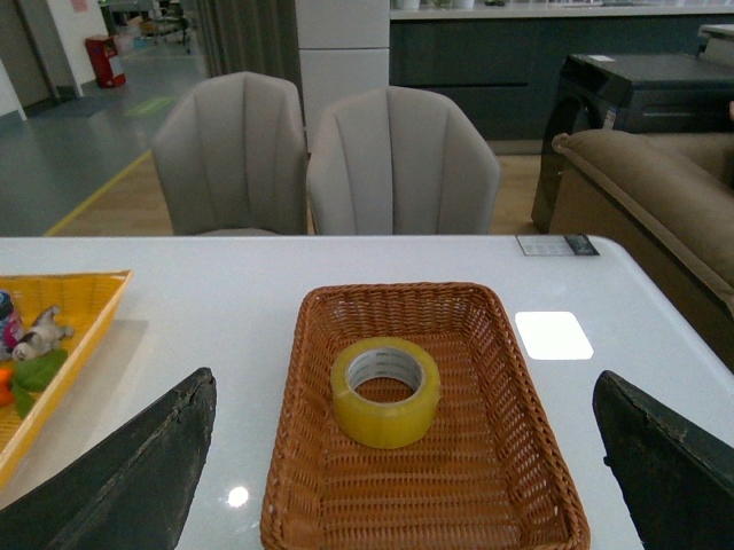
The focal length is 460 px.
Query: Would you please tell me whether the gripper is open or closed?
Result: It is open.
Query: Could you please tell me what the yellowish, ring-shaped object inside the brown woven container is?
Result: It is a roll of packing tape.
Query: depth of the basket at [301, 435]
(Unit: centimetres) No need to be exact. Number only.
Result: 43
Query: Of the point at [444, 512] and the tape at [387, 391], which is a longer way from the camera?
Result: tape at [387, 391]
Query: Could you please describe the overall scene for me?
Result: A white table holds a brown woven container with a round, yellowish item inside, and a yellow bin with colourful items sits at the left edge. Two light grey chairs stand behind the table, and a brown padded piece of furniture is on the right. Cabinets and a green-grey floor can be seen in the background.
